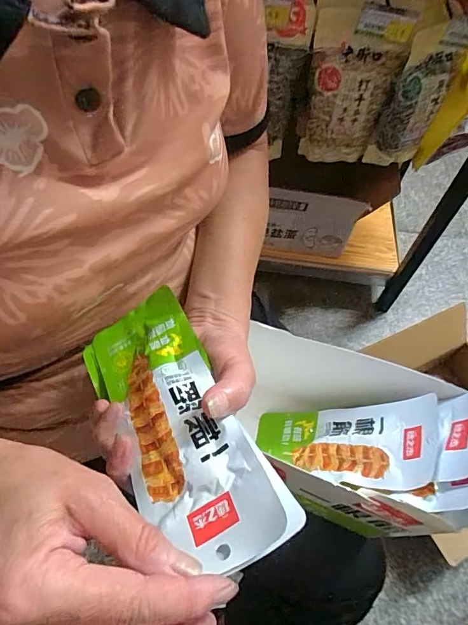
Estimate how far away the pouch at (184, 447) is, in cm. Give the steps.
Opposite edges: (110, 326), (253, 563)
Physical size: about 16.9 cm
Apparent size = sqrt((253 - 110)^2 + (563 - 326)^2) = 277 px
Focal length: about 420 px
Depth = focal length * physical size / apparent size = 420 * 16.9 / 277 = 25.6 cm
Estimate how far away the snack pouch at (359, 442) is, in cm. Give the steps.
Opposite edges: (256, 443), (439, 421)
Physical size: about 16.9 cm
Apparent size = sqrt((439 - 256)^2 + (443 - 421)^2) = 184 px
Depth = focal length * physical size / apparent size = 420 * 16.9 / 184 = 38.6 cm
